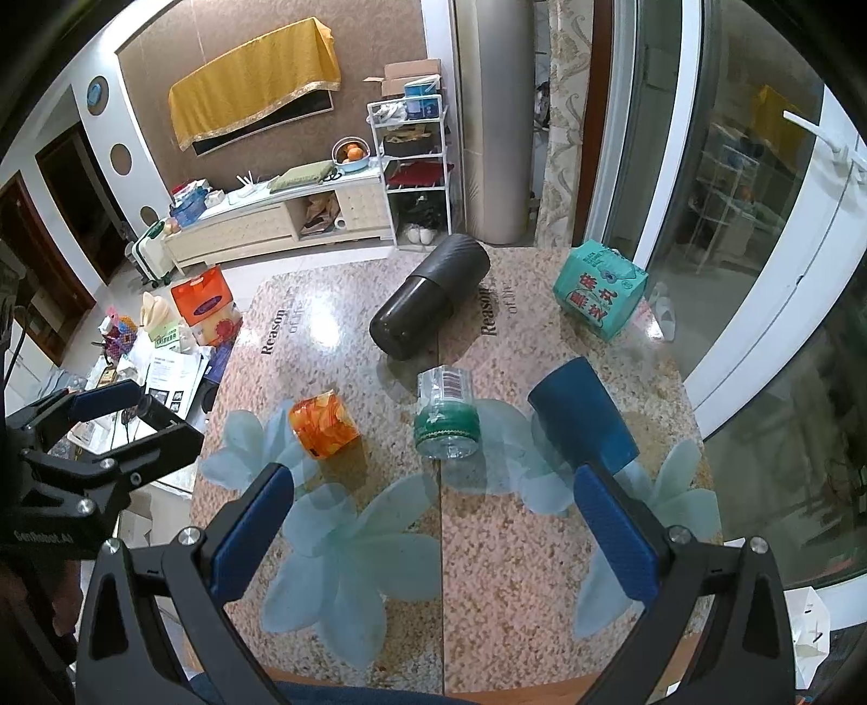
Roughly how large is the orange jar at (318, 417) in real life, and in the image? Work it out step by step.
Real size ≈ 6.2 cm
Edges: (308, 398), (337, 452)
Size in pixels = √((337 − 308)² + (452 − 398)²) = 61 px
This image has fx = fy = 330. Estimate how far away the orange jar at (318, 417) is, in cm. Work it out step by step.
Distance = focal length × real size / size in pixels = 330 × 6.2 / 61 = 33.5 cm
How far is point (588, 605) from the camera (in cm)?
23.7
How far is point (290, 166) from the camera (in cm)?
166.9
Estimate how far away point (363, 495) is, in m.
0.326
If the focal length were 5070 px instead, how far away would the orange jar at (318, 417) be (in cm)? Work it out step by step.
Distance = focal length × real size / size in pixels = 5070 × 6.2 / 61 = 515.3 cm
